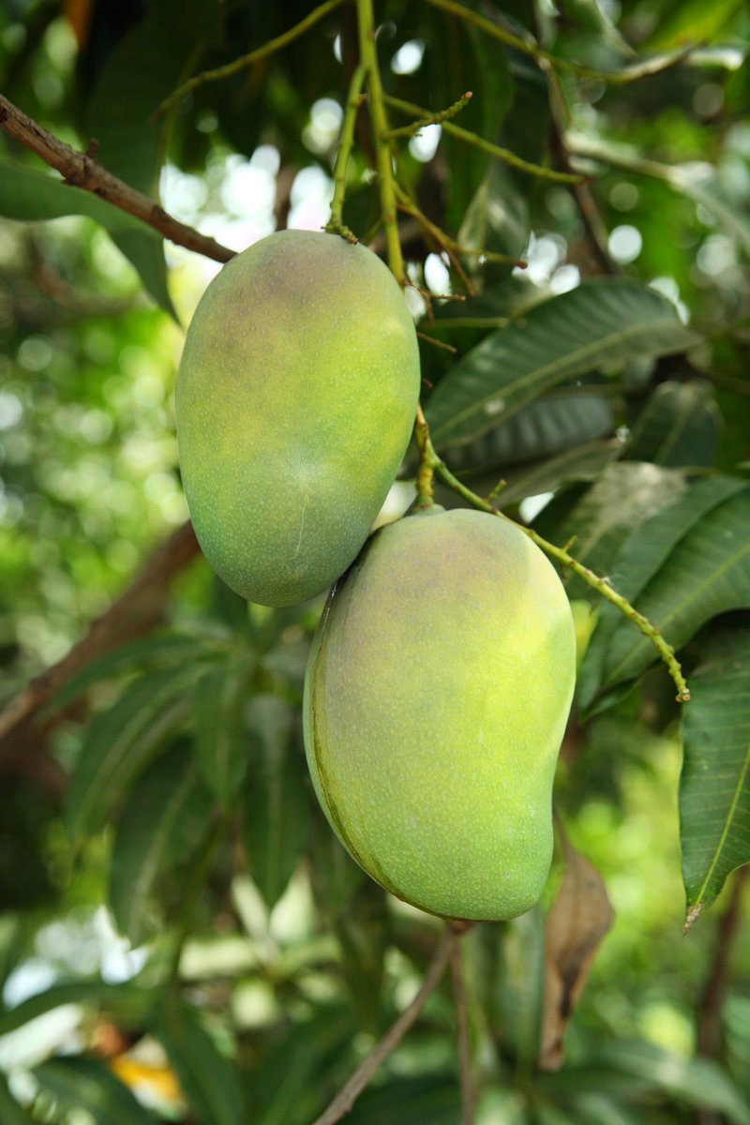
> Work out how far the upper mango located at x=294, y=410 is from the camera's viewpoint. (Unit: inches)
18.4
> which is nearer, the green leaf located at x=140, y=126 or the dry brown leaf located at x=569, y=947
dry brown leaf
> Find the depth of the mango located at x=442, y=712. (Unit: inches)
18.0
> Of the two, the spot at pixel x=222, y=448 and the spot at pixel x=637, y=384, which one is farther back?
spot at pixel x=637, y=384
